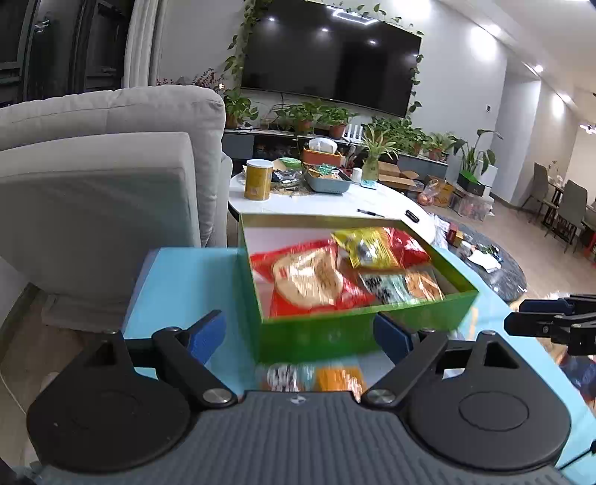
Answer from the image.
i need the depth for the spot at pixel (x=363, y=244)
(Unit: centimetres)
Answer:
~36.2cm.
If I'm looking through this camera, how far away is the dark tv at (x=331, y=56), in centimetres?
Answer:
~198.7cm.
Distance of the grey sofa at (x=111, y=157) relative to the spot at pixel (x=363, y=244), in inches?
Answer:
~13.9in.
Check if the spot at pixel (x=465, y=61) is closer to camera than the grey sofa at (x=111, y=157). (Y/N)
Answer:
N.
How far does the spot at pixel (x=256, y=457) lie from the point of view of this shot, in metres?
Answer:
~0.042m.
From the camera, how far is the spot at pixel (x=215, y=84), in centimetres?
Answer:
~194.2cm.
